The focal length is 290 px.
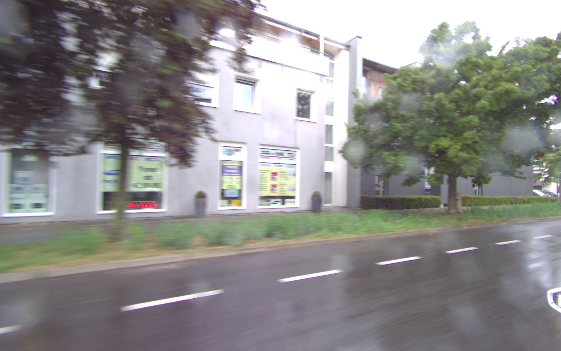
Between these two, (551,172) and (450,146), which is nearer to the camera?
(450,146)

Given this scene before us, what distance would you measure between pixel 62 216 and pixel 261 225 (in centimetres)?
735

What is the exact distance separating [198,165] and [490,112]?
10759mm

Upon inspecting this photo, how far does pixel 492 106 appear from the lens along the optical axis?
8.51 meters

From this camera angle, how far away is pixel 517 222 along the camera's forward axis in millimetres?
10542

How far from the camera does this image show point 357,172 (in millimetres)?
16930

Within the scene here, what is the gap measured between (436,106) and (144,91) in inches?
329

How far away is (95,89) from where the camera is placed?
18.0ft

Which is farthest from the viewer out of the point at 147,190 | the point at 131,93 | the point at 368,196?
the point at 368,196

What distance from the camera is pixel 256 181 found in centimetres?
1330

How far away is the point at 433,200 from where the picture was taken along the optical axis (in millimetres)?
18556

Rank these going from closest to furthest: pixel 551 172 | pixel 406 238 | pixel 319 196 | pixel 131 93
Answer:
pixel 131 93 < pixel 406 238 < pixel 319 196 < pixel 551 172

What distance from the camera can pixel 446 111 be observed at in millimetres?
9139

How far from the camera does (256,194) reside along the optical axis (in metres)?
13.3

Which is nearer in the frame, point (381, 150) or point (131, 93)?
point (131, 93)

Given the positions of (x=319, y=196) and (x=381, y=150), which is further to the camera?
(x=319, y=196)

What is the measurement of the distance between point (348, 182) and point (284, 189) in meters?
4.73

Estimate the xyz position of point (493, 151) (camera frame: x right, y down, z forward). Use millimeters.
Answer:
(7823, -950, 10697)

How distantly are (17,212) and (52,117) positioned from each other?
15.9ft

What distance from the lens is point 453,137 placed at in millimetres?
9315

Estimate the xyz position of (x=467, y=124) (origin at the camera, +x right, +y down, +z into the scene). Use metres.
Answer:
(5.63, -1.55, 8.79)

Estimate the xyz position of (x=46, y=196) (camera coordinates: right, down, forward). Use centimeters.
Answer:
(-789, 60, 960)

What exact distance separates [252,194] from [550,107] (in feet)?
38.0
